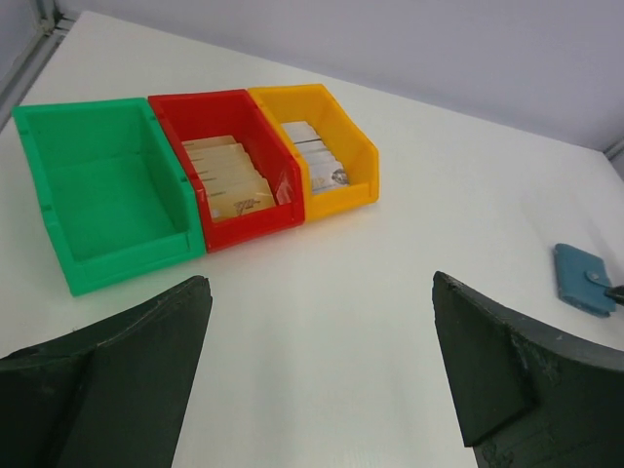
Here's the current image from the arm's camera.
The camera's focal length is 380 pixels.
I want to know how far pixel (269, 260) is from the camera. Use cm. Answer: 43.3 cm
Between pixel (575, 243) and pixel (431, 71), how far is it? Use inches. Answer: 15.8 in
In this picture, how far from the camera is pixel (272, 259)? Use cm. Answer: 43.6 cm
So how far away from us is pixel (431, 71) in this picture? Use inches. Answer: 28.5 in
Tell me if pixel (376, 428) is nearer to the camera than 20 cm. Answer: no
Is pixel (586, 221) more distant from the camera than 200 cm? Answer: no
